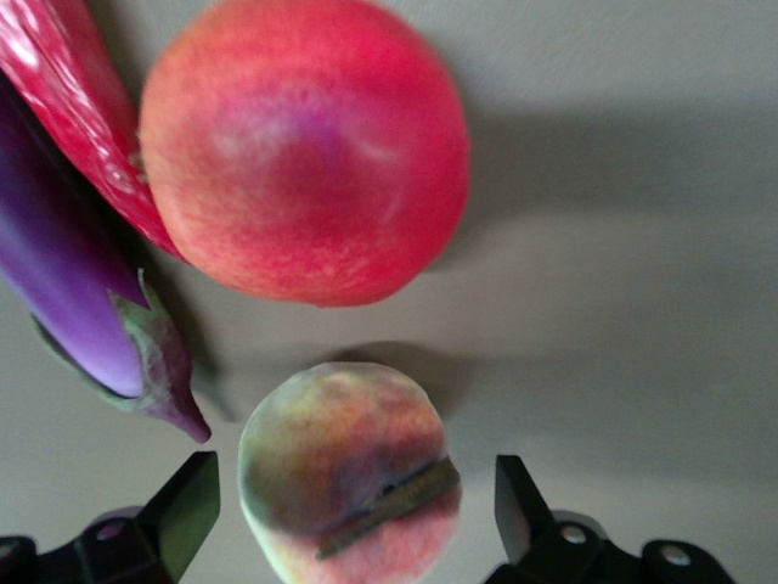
If they were exactly equal in size, which would fill more of the frame: the round red apple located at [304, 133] or the peach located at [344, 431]?
Answer: the round red apple
If the round red apple were perfectly sharp in this shot, would any blur on the peach come from it being behind the focus or in front of the focus?
Answer: behind the focus
